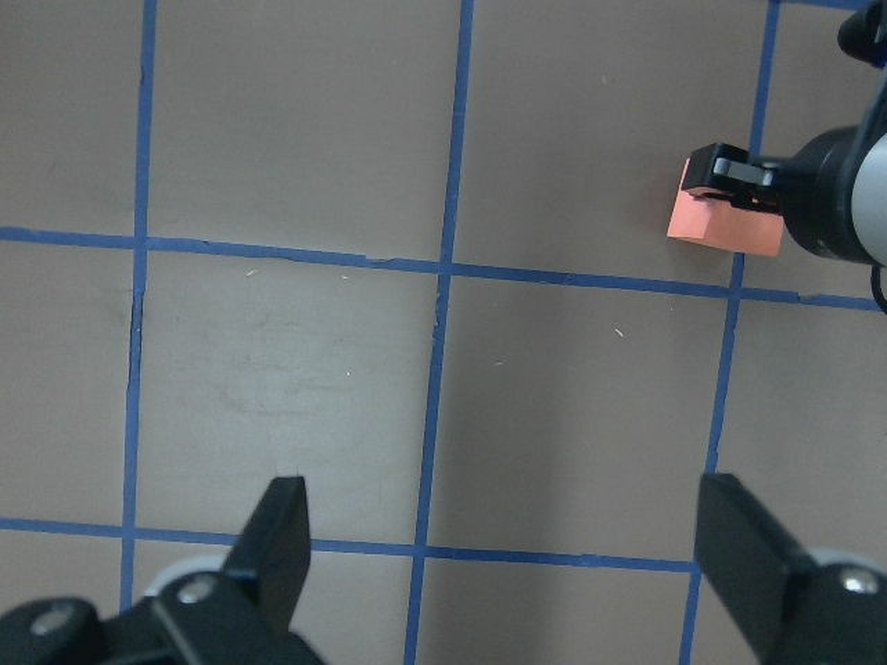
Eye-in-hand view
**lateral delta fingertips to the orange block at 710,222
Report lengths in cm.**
Right: 16.4 centimeters

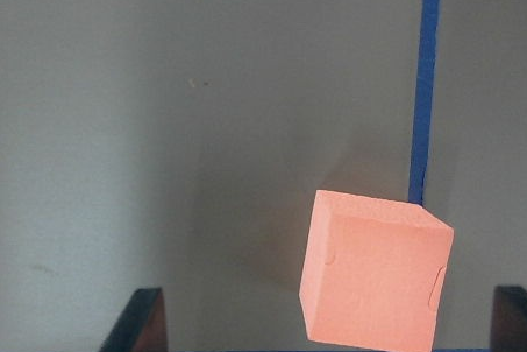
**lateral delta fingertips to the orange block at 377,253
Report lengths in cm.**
Right: 2.8 centimeters

